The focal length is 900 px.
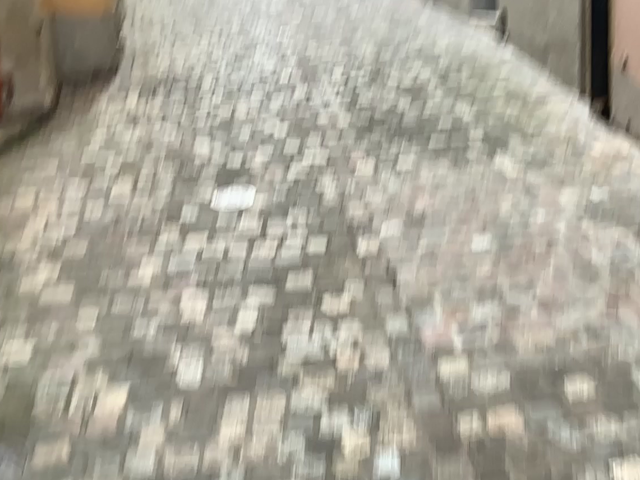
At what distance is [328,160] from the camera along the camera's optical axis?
4.49 metres

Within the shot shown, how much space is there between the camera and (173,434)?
232 cm

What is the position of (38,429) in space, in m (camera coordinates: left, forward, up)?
(0.71, 2.36, -0.48)

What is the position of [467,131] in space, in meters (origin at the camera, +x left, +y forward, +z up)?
(-0.81, 4.89, 0.60)

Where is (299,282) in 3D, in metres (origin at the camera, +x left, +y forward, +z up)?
(0.07, 3.19, -0.15)

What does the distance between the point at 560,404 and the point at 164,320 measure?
4.16 ft

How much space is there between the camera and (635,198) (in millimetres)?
3833

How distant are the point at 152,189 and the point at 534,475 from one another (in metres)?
2.54

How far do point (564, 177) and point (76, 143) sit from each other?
102 inches

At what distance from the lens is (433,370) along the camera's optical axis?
8.46 feet

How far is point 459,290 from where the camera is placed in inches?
121

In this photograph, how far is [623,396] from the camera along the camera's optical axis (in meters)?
2.38

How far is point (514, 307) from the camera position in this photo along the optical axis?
115 inches

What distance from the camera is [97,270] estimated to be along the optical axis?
3312 mm

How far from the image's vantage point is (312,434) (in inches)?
90.7
